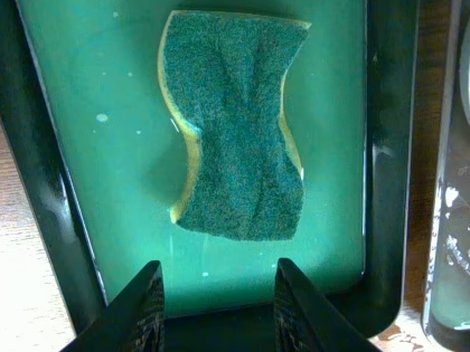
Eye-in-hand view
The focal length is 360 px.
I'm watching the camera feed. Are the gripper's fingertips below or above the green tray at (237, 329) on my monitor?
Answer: above
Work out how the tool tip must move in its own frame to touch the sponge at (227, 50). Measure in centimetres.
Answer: 0.3 right, then 4.0 up, then 10.0 forward
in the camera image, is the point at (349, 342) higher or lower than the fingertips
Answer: lower
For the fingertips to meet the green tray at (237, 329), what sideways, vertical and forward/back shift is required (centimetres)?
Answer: 1.1 right, then 13.6 down, then 9.1 forward
